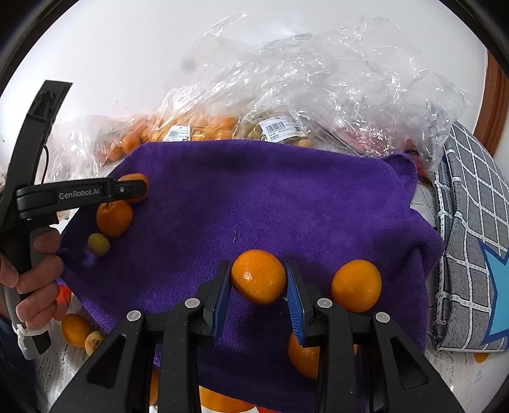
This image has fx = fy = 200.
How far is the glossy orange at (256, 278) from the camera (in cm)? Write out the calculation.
Real span ≈ 2.9 cm
Edge pixels: (244, 298), (273, 255)
Apparent span = √((273 - 244)² + (298 - 255)²) = 52 px
Depth = focal length × real span / apparent span = 200 × 2.9 / 52 = 11.2 cm
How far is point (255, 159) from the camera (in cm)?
20.6
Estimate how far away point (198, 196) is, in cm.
19.8
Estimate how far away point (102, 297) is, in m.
0.124
